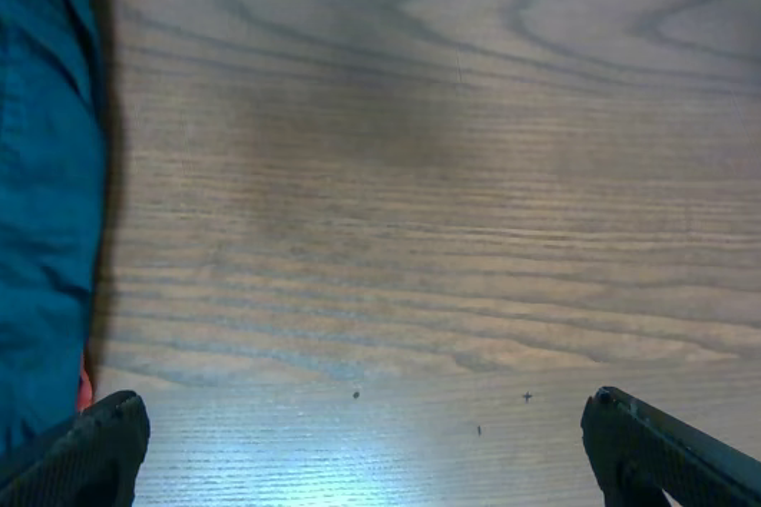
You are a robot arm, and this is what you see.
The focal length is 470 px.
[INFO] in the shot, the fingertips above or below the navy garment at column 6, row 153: below
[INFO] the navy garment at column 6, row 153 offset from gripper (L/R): 17.9 centimeters to the left
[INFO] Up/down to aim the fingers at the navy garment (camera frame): up
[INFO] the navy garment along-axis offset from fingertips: 15.5 centimeters
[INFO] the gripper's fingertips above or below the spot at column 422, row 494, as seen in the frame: above
